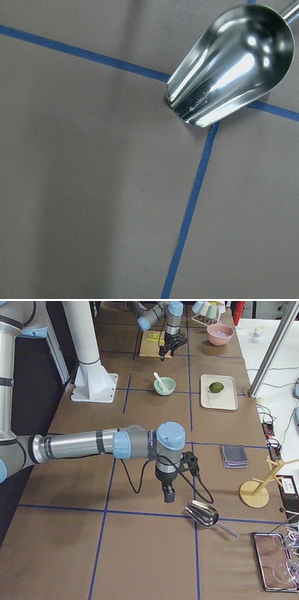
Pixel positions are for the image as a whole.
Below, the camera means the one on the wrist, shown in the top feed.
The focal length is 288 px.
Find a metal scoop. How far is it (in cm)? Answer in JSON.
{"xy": [236, 63], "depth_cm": 32.2}
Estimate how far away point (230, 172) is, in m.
0.354
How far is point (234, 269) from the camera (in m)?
0.360
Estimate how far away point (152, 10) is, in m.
0.340
